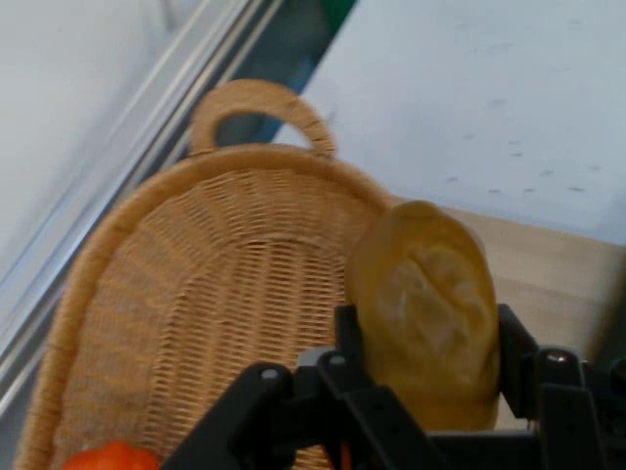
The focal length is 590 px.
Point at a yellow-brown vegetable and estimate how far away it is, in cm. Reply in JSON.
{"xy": [418, 279], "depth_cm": 16.1}
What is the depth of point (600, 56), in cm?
50.3
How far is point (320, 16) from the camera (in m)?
0.649
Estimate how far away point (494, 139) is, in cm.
49.5
